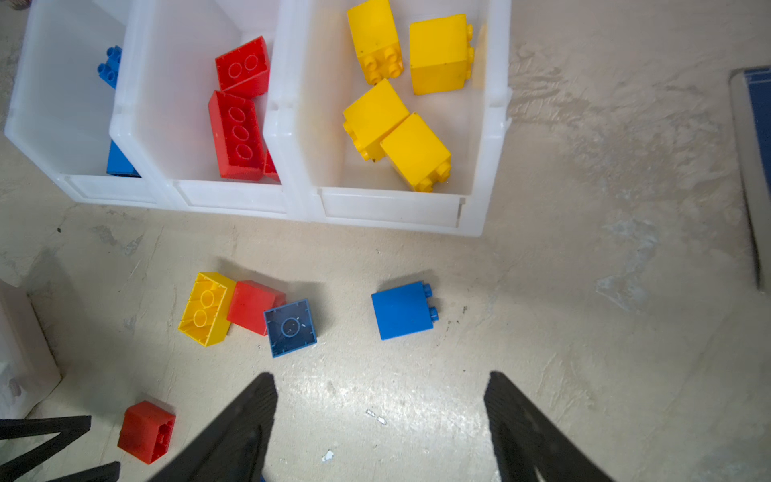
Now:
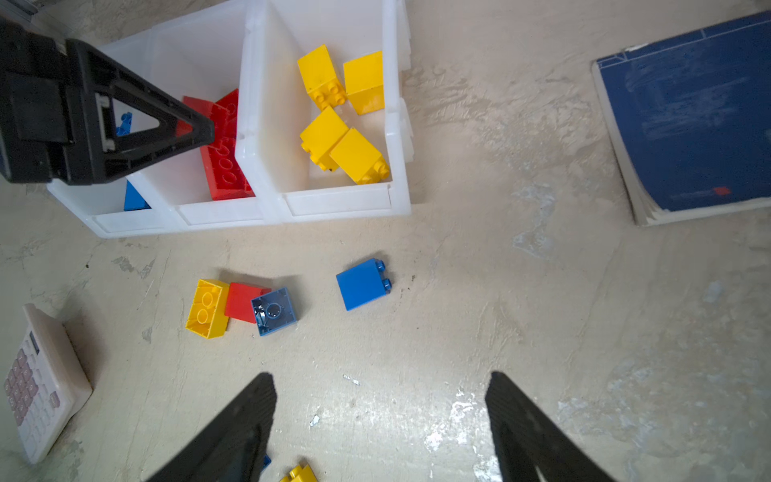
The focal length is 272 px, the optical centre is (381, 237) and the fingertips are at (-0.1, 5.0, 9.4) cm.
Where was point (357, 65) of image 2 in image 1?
[428, 29]
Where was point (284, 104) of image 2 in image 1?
[327, 68]
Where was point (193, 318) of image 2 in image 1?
[188, 318]
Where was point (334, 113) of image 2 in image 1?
[391, 90]
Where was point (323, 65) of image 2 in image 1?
[382, 22]
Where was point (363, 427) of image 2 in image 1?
[386, 473]
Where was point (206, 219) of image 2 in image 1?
[212, 201]
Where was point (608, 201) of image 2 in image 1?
[726, 255]
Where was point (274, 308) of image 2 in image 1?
[291, 324]
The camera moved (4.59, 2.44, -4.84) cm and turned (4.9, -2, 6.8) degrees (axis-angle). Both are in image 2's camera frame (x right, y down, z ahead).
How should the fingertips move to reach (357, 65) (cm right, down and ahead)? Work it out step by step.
Match in image 1: (428, 29)
Lens distortion: small
Without the rotation = (428, 29) rotated by (-4.9, 2, -6.8) degrees = (412, 58)
Shift in x = 412 − 357 = 55 px
Pixels from centre = 412 − 381 = 31 px
Depth = (focal length × move right − pixels from centre × move ahead) ÷ shift = (272 × 4.59 − 31 × (-4.84)) ÷ 55 = (1248.48 − (-150.04)) ÷ 55 = 1398.52 ÷ 55 = 25.4 cm
Right of the camera ≈ -2.2 cm
Down from the camera ≈ -15.0 cm
From the fingertips = (right, down, depth) − fingertips = (-2.2, -15.0, 25.4) − (-0.1, 5.0, 9.4) = (-2.1, -20.0, 16.0) cm
Is that point where the fingertips would close? no
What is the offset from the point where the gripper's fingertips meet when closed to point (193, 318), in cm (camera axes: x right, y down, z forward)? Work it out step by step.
Match in image 1: (188, 318)
Lens distortion: small
Without the rotation = (188, 318) rotated by (-4.9, 2, -6.8) degrees = (208, 364)
Shift in y = 364 − 318 = 46 px
Pixels from centre = 364 − 237 = 127 px
Depth = (focal length × move down − pixels from centre × move ahead) ÷ shift = (272 × 2.44 − 127 × (-4.84)) ÷ 46 = (663.68 − (-614.68)) ÷ 46 = 1278.36 ÷ 46 = 27.8 cm
Right of the camera ≈ -19.3 cm
Down from the camera ≈ 7.8 cm
From the fingertips = (right, down, depth) − fingertips = (-19.3, 7.8, 27.8) − (-0.1, 5.0, 9.4) = (-19.2, 2.8, 18.4) cm
Is that point where the fingertips would close? no
